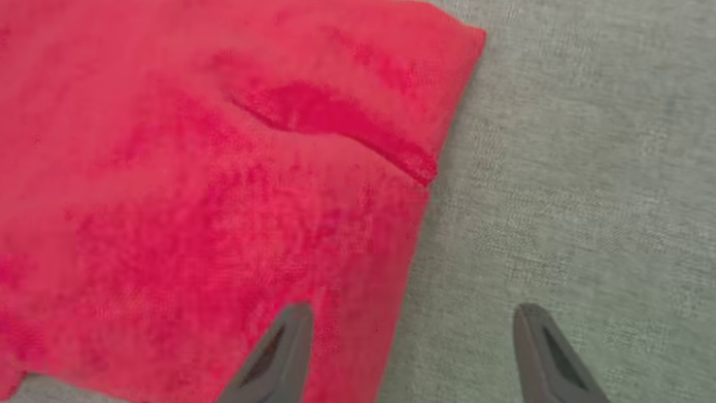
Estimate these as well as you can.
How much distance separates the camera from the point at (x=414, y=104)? approximately 14.6 cm
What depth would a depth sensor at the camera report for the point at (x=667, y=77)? approximately 15.7 cm
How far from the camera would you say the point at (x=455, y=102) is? approximately 15.8 cm
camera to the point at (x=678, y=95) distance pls approximately 15.5 cm
